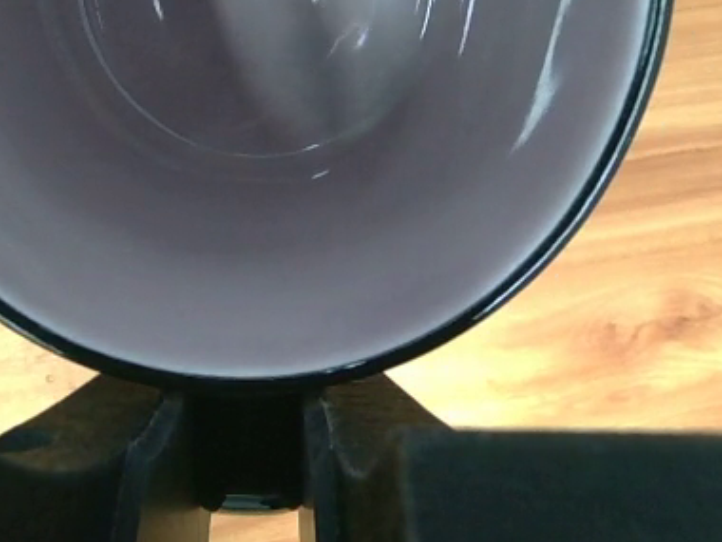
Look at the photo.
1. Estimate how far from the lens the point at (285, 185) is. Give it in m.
0.114 m.
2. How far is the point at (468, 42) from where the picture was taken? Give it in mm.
107 mm.
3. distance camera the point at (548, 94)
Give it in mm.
90 mm.
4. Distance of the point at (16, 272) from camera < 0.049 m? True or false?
False.
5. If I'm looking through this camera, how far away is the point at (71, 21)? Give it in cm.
10.4 cm.
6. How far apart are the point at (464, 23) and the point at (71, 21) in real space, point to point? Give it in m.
0.059 m.
